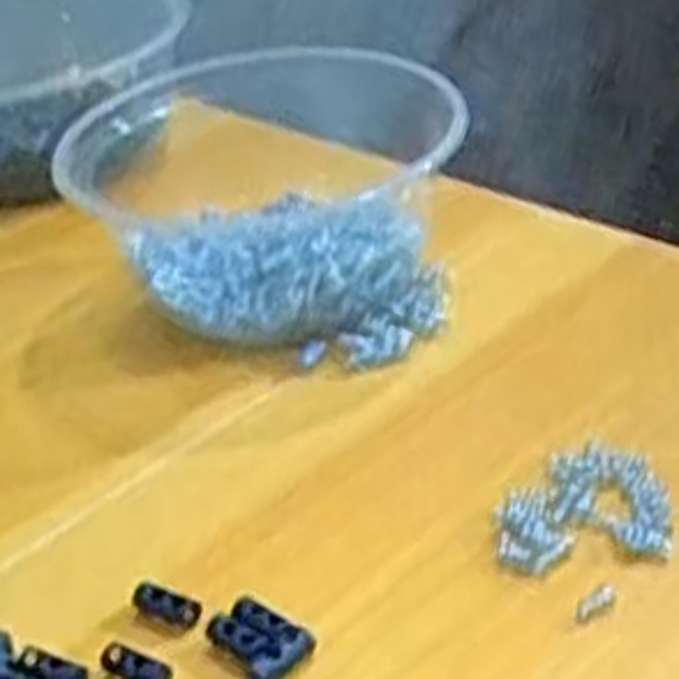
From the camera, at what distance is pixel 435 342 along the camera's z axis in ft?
1.616

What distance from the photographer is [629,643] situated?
14.34 inches

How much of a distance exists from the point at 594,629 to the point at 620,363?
12.1cm

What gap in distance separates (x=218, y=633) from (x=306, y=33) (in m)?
0.544

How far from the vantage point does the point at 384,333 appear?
1.622 feet

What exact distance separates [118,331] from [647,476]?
204mm

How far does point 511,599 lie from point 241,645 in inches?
2.79

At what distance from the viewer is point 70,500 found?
1.468ft

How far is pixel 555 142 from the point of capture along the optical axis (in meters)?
1.073

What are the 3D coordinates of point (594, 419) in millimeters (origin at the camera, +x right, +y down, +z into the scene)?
(77, 24, 444)

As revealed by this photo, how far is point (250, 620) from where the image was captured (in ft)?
1.263

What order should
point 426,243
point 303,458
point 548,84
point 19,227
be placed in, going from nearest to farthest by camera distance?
point 303,458
point 426,243
point 19,227
point 548,84

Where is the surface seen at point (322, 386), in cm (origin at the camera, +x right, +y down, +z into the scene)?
(-0.5, 1.5, 48.1)

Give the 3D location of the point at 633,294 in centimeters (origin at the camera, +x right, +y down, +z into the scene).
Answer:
(10.1, -1.5, 50.6)

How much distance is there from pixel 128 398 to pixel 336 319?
0.237 ft

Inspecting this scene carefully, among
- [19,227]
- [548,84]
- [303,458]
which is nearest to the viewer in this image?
[303,458]

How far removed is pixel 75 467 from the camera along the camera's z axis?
18.36 inches

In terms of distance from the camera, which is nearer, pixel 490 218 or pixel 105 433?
pixel 105 433

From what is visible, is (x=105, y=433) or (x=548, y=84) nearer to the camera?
(x=105, y=433)

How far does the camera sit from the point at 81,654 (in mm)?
387

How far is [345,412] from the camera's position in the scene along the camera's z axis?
1.538 ft

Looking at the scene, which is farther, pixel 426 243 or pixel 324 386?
pixel 426 243

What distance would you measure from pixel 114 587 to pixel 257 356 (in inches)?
4.62
